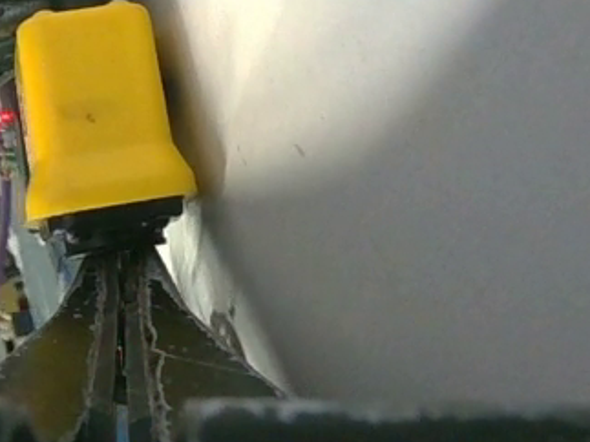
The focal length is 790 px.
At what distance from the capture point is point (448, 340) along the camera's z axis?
7.8 centimetres

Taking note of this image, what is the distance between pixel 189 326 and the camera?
10.2 cm

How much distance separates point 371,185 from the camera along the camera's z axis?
8.4 centimetres

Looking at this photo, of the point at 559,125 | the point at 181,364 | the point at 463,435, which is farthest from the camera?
the point at 181,364

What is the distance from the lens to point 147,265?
127 millimetres

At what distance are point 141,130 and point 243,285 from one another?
0.031 meters

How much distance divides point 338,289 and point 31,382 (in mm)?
38

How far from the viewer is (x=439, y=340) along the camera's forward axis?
0.080 meters

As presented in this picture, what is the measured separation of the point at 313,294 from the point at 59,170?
1.85 inches

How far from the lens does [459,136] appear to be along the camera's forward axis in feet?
0.223

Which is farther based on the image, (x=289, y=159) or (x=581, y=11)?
(x=289, y=159)

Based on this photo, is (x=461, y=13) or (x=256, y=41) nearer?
(x=461, y=13)

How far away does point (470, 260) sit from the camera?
7.1 centimetres

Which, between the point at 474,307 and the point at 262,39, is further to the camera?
the point at 262,39

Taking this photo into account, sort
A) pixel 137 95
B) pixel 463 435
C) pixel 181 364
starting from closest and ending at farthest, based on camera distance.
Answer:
pixel 463 435
pixel 181 364
pixel 137 95

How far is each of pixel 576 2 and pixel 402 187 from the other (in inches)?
1.11

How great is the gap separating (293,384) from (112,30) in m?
0.065

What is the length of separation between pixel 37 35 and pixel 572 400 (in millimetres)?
100

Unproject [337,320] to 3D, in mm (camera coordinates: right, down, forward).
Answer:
(5, 12, 100)

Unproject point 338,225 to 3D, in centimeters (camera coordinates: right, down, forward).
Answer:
(0.5, 0.0, 9.3)

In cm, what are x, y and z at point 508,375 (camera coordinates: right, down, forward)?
(1.7, 1.3, 7.1)

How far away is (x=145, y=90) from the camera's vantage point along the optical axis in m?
0.131

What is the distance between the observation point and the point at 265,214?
0.114m
